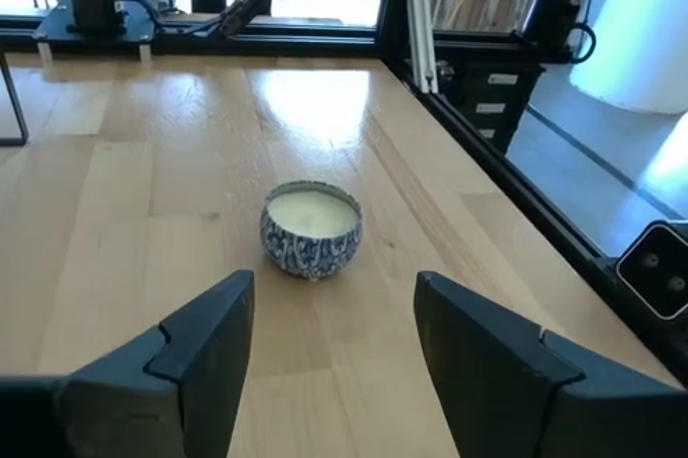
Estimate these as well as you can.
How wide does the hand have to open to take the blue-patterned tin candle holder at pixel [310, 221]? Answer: My estimate is 0.058 m.
